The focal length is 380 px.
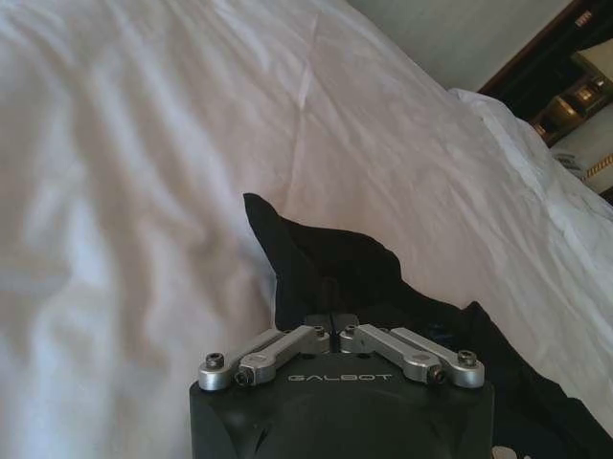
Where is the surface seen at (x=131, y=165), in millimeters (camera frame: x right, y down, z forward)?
(-135, -53, 285)

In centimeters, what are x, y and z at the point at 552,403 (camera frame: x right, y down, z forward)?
(27.1, 18.7, 41.8)

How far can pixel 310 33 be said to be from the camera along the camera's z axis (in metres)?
0.718

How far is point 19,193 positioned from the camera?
0.716ft

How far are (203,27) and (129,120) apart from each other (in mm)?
274

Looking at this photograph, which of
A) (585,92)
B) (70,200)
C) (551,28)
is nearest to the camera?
(70,200)

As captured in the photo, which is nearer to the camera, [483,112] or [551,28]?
[483,112]

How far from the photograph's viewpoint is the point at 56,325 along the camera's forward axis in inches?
7.30

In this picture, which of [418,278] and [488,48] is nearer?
[418,278]

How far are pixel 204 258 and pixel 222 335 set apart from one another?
0.062 m

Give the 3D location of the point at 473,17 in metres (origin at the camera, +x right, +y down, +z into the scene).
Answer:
(1.310, -1.739, 2.982)

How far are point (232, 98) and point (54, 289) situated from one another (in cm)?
29.1

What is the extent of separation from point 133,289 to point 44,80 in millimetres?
190

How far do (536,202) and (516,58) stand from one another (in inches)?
108.69

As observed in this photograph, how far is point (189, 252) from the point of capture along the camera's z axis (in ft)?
0.861

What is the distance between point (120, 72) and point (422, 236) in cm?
38.9

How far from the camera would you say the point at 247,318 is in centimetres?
24.6

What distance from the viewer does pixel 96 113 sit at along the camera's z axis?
29.6 cm

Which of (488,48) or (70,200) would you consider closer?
(70,200)

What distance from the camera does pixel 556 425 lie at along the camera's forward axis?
14.85 inches

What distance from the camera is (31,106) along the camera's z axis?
262 millimetres

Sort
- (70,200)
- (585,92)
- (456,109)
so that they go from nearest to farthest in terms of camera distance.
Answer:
1. (70,200)
2. (456,109)
3. (585,92)

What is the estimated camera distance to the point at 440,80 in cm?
331.0
